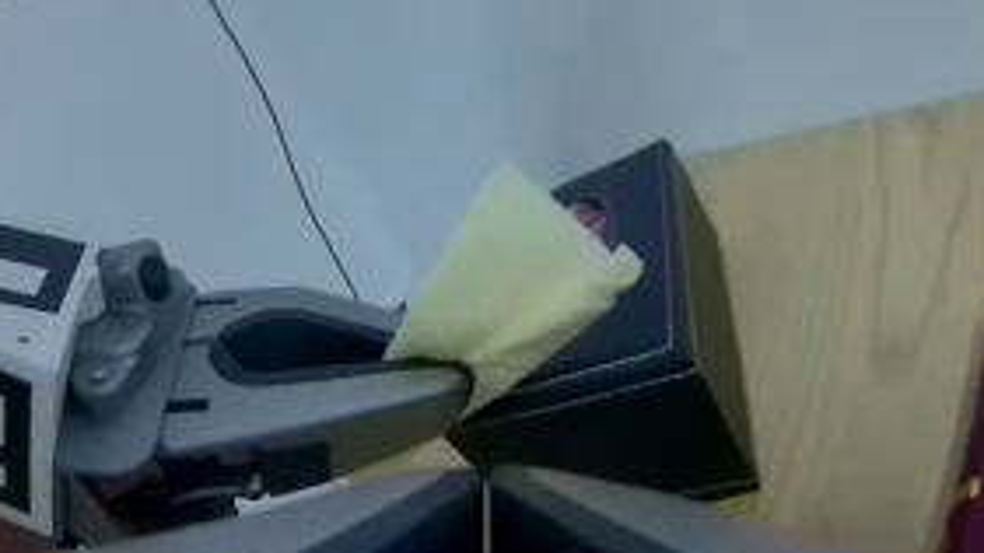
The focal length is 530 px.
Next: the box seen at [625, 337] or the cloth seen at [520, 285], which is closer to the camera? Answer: the cloth
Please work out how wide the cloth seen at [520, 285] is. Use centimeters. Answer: 5.5cm
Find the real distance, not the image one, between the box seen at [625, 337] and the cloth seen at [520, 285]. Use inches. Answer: 2.4in
